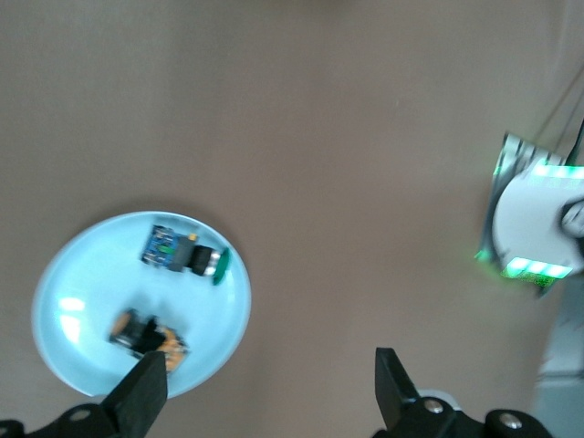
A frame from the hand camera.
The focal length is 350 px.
Comparing how far the spot at pixel (119, 128) and the spot at pixel (265, 418) are from the camera, the nearer is the spot at pixel (119, 128).
As for the spot at pixel (541, 324) and the spot at pixel (144, 136), the farther away is the spot at pixel (541, 324).
Measured from the camera, the spot at pixel (479, 278) is 54.6 centimetres away.
The spot at pixel (321, 188) lies at roughly 40.8 centimetres from the camera.
